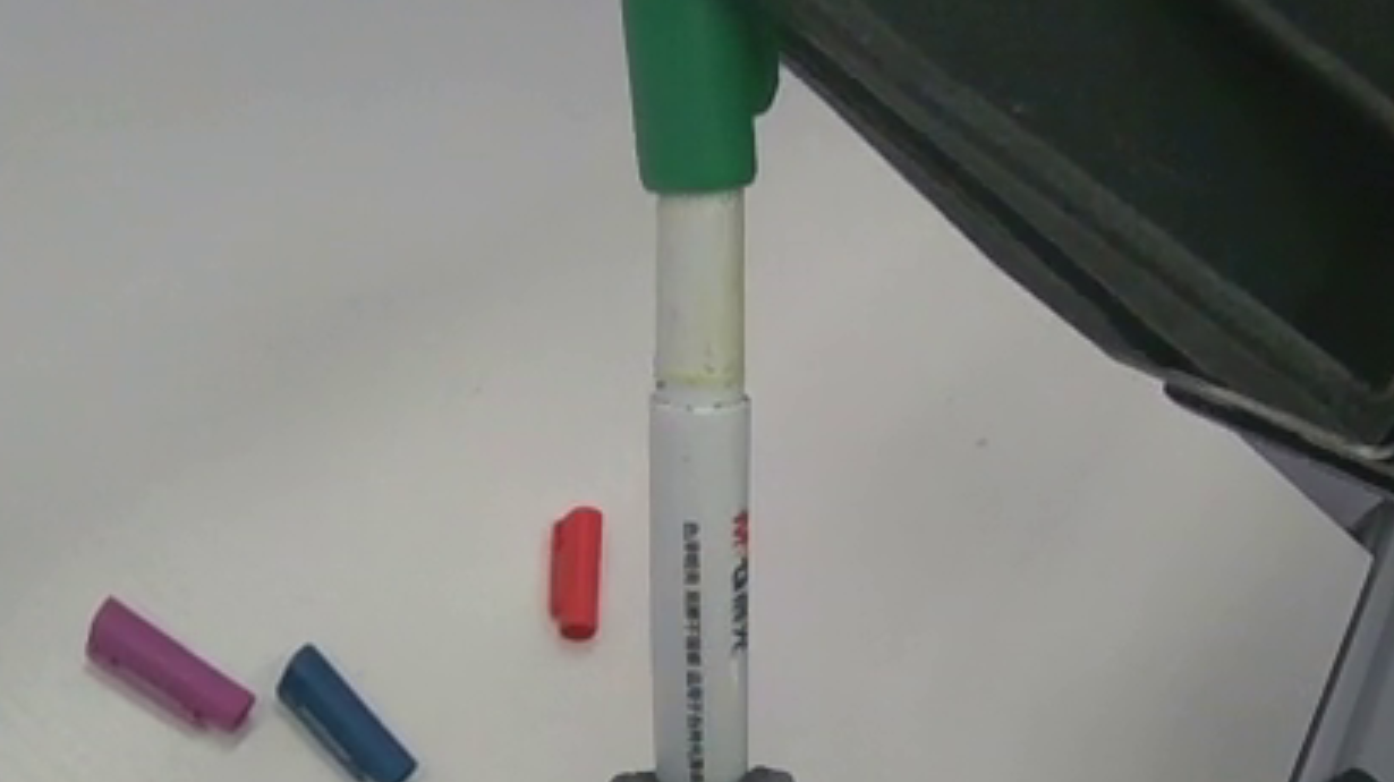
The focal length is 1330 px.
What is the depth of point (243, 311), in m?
0.387
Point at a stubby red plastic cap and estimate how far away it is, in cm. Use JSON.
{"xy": [579, 535], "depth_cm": 38.8}
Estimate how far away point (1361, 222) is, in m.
0.122
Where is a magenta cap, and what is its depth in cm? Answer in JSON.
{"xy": [127, 644], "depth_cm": 30.8}
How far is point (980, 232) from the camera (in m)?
0.147
